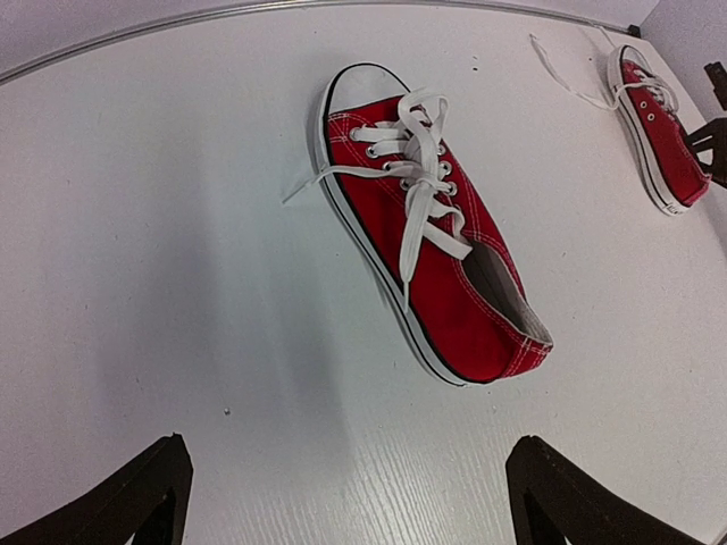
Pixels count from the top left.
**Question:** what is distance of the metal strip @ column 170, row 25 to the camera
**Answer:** 33.1 cm

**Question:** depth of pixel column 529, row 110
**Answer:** 34.3 cm

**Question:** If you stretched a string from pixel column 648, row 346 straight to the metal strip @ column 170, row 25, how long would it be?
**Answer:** 57.3 cm

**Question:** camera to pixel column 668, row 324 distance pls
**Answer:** 28.6 cm

